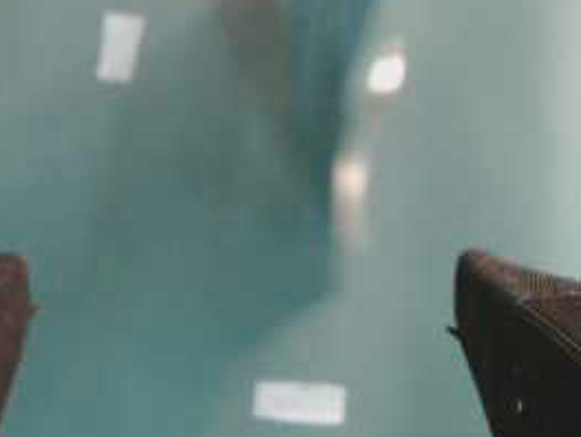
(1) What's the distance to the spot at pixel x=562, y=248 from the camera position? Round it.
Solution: Around 27 cm.
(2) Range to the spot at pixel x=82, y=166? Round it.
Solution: Around 27 cm.
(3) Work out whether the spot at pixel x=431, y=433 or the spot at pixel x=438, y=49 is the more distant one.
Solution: The spot at pixel x=438, y=49.
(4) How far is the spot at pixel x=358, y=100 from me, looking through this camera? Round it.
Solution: Around 29 cm.
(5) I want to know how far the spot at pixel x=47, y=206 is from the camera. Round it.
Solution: Around 27 cm.
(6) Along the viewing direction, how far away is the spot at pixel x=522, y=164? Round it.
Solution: Around 28 cm.
